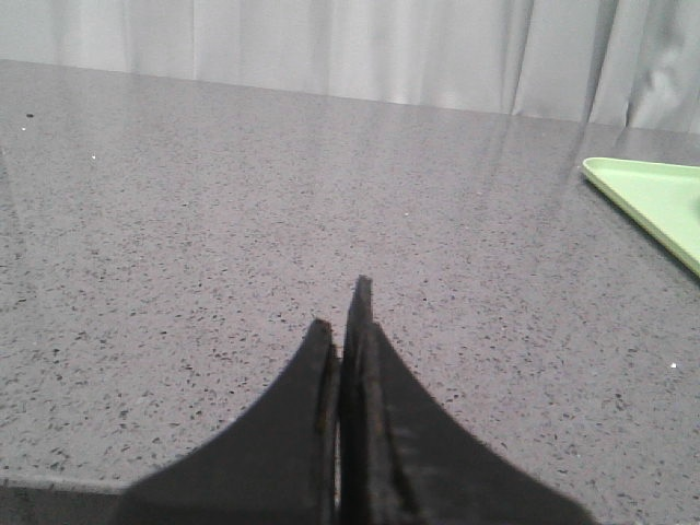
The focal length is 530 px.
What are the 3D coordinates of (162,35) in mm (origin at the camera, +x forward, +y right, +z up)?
(715, -249, 268)

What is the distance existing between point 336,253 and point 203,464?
264 mm

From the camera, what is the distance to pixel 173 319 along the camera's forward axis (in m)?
0.252

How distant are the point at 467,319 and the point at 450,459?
8.46 inches

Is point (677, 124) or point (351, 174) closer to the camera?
point (351, 174)

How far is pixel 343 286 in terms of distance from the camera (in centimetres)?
29.5

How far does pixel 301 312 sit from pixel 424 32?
553 mm

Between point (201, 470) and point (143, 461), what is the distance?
0.456ft

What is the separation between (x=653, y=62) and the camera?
73.4 centimetres

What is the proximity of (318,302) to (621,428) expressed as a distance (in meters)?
0.146

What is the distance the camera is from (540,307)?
295 mm

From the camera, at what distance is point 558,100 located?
2.445ft

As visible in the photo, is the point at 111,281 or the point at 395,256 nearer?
the point at 111,281

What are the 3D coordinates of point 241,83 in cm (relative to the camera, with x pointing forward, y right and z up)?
(74.2, -15.1, 21.3)

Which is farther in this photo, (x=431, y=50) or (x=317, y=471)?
(x=431, y=50)

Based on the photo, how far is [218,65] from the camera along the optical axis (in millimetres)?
732

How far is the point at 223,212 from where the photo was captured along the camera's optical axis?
364mm

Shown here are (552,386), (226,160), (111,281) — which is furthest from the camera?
(226,160)

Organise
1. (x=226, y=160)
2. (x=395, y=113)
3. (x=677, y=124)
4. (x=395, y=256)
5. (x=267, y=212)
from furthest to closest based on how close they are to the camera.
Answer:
(x=677, y=124), (x=395, y=113), (x=226, y=160), (x=267, y=212), (x=395, y=256)

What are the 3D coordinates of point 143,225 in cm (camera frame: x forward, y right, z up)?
(33.4, -12.8, 0.8)

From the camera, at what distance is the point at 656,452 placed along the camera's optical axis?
0.683 ft

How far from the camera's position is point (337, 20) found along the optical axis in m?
0.706

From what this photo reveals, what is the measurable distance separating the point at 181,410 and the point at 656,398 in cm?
20.1
